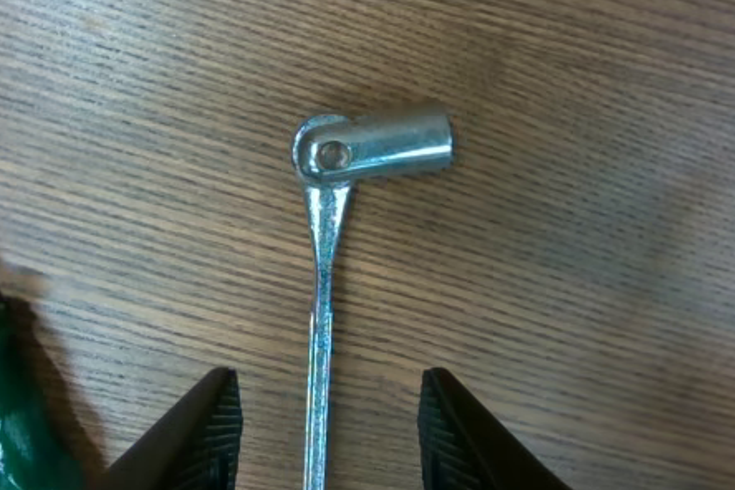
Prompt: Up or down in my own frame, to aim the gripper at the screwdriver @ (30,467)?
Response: It's down.

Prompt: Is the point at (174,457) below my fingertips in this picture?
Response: Yes.

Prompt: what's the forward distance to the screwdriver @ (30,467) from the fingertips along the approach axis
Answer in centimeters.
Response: The screwdriver @ (30,467): 1.8 cm.

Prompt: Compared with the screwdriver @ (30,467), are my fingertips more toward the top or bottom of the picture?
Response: The fingertips are closer to the top edge than the screwdriver @ (30,467).

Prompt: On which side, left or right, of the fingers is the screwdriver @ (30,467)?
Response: For the screwdriver @ (30,467), it's left.

